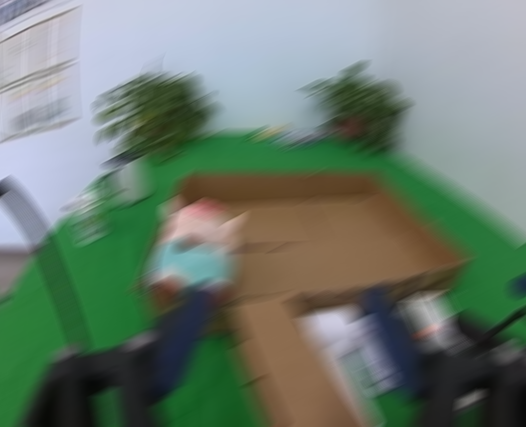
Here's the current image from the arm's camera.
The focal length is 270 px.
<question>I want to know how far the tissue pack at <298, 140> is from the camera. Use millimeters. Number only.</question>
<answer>1091</answer>
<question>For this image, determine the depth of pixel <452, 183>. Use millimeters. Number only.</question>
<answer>787</answer>
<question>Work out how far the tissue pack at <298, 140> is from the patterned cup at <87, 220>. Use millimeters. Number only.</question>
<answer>873</answer>
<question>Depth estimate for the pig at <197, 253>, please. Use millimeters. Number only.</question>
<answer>287</answer>
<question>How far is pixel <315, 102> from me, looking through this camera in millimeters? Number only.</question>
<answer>1273</answer>
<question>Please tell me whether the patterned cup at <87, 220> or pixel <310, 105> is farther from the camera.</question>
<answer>pixel <310, 105></answer>
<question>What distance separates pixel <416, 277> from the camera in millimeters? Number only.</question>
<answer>294</answer>
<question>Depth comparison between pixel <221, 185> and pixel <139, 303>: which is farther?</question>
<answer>pixel <221, 185></answer>
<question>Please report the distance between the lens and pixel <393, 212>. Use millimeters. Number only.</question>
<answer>527</answer>
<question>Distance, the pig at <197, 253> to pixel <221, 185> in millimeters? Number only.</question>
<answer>290</answer>
